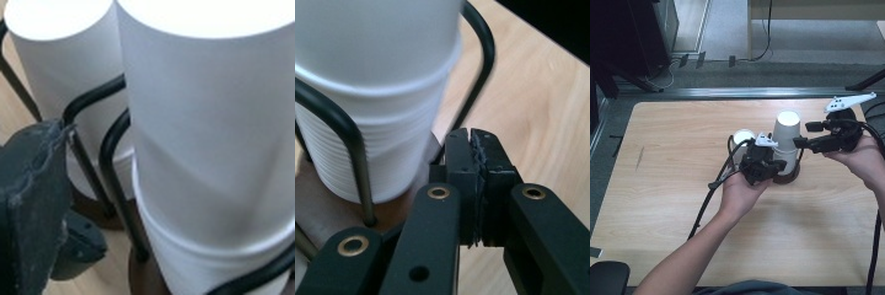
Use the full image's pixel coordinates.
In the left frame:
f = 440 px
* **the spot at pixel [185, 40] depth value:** 9.6 cm
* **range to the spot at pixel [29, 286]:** 7.5 cm
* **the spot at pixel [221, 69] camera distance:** 9.9 cm
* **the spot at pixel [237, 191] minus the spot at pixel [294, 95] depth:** 3.2 cm
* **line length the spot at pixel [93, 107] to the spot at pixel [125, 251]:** 11.1 cm
